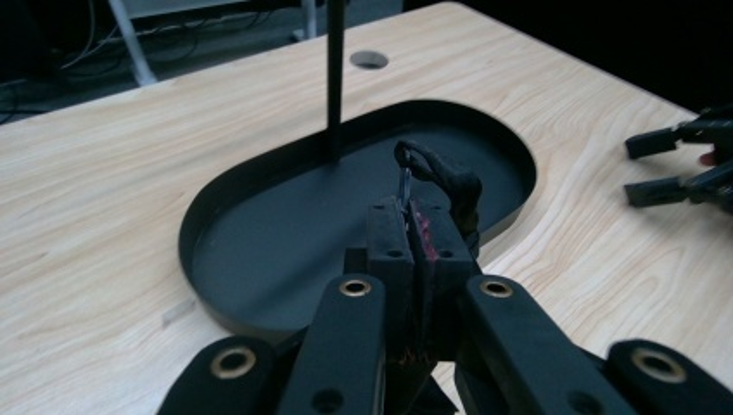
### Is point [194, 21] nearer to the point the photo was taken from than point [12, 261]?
no

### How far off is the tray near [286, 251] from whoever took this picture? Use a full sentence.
From where the picture was taken, the tray near [286, 251] is about 27.6cm away.

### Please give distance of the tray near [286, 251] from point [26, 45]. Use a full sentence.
The distance separating the tray near [286, 251] and point [26, 45] is roughly 146.0cm.

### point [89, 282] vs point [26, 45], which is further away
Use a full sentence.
From the camera's viewpoint, the farther of point [89, 282] and point [26, 45] is point [26, 45].

